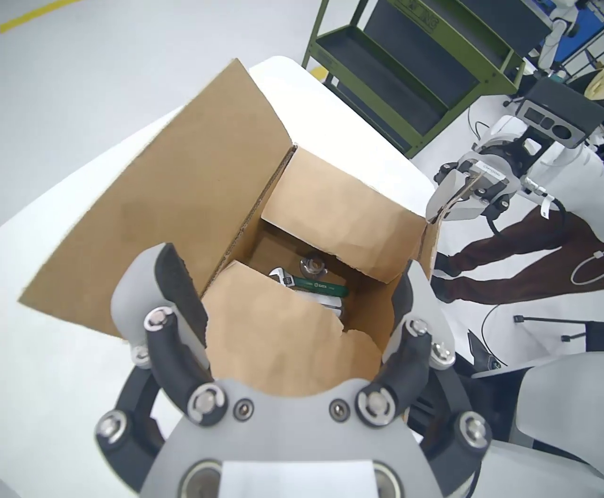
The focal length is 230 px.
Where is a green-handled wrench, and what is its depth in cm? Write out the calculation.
Position in the image: (322, 287)
Opposite edges: (269, 272), (346, 295)
Span in the image = √((346 − 269)² + (295 − 272)²) = 80 px
True span ≈ 15.0 cm
Distance = focal length × true span ÷ span in the image = 230 × 15.0 ÷ 80 = 43.1 cm
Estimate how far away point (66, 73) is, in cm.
115.4
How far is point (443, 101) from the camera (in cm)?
105.5
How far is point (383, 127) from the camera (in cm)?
112.1
